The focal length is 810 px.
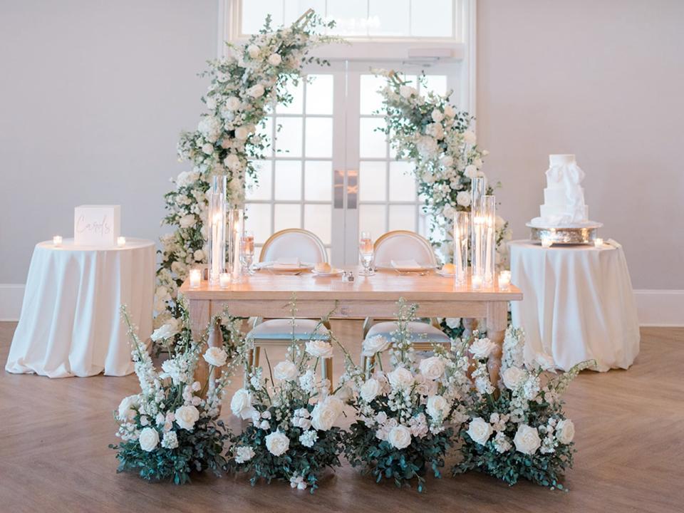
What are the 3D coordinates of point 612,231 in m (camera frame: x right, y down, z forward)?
(2.29, -0.21, 6.89)

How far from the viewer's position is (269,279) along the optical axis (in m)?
3.79

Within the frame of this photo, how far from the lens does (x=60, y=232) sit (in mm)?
6816

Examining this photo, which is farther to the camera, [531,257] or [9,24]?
[9,24]

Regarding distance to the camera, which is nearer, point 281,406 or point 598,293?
point 281,406

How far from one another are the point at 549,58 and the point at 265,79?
2799 mm

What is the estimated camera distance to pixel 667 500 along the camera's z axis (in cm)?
305

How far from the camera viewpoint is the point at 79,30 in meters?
6.70

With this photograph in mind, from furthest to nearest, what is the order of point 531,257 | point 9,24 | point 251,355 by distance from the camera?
1. point 9,24
2. point 531,257
3. point 251,355

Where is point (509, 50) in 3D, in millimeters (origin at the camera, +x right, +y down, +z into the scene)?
(1396, -1724, 6789)

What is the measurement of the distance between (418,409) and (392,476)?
296 millimetres

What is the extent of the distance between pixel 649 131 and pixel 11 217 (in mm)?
5408

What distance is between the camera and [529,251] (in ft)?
17.0

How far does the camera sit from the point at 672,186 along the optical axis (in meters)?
6.88

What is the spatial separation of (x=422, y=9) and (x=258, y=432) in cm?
476

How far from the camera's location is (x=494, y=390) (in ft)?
11.0

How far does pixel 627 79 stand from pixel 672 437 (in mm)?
3887

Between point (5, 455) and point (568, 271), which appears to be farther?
point (568, 271)

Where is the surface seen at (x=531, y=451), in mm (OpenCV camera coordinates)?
(724, 746, 3111)

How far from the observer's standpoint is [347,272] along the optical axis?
3.82 m

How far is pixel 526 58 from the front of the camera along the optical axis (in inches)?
268

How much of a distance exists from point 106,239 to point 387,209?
106 inches

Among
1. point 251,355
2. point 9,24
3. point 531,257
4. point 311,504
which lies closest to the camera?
point 311,504
